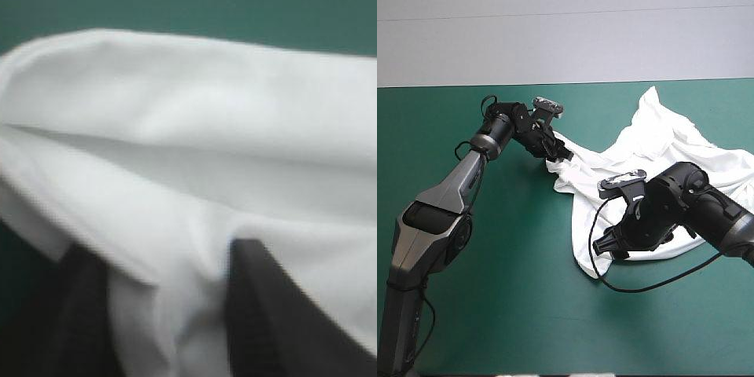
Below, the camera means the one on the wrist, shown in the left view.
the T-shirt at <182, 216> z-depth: 0.113m
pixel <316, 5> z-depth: 0.131m
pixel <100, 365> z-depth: 0.112m
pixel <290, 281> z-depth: 0.100m
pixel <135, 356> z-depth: 0.117m
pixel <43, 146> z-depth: 0.111m
